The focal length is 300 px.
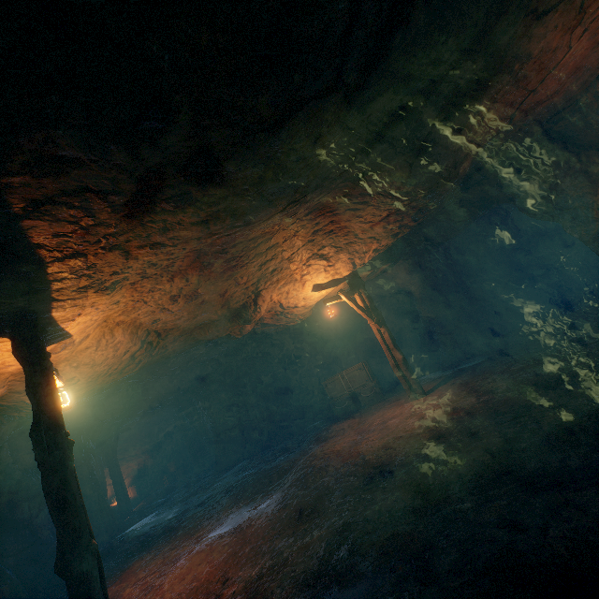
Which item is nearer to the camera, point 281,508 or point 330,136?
point 330,136

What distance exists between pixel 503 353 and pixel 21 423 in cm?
1556

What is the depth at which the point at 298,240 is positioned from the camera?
7.98 meters

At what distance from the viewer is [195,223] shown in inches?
178

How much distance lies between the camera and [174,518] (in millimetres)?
9438

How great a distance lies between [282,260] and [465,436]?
588cm

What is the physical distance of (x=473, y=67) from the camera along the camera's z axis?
4.36 meters

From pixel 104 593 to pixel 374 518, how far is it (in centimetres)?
369

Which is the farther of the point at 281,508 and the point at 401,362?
the point at 401,362

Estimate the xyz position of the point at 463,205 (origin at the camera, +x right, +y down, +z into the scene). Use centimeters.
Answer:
(567, -325, 1034)

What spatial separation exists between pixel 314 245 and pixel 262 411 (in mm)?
10603

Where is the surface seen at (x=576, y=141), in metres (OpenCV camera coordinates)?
(7.55, -4.31, 8.18)

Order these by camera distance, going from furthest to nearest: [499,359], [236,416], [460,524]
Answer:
[236,416]
[499,359]
[460,524]

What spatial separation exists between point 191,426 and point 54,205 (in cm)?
1984

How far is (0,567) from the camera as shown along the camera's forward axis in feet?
25.2

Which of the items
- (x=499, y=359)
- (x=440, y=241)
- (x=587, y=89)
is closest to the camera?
(x=587, y=89)

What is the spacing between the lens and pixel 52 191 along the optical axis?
289 cm

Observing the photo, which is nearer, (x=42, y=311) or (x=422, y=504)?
(x=422, y=504)

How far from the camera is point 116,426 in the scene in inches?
615

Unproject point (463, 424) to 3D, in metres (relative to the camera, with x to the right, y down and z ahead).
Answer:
(3.22, 2.45, 5.88)

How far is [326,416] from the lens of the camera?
48.5 feet

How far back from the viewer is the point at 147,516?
12.6m

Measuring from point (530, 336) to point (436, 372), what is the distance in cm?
371
